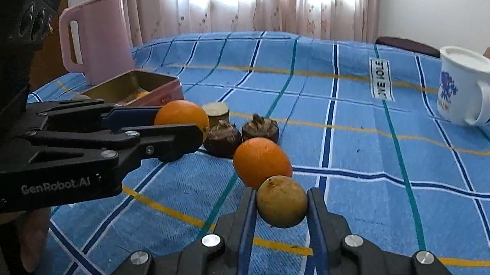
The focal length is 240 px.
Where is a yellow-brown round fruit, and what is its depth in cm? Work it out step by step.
Pixel: (283, 200)
Opposite edges: (281, 175), (281, 228)
Size in the image = 228 - 175 = 53 px
True size: about 2.5 cm
Depth = focal length * true size / size in the image = 240 * 2.5 / 53 = 11.3 cm
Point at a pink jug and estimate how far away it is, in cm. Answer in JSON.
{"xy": [94, 38], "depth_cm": 40.3}
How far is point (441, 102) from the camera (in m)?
0.298
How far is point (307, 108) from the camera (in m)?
0.310
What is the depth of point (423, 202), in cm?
16.3
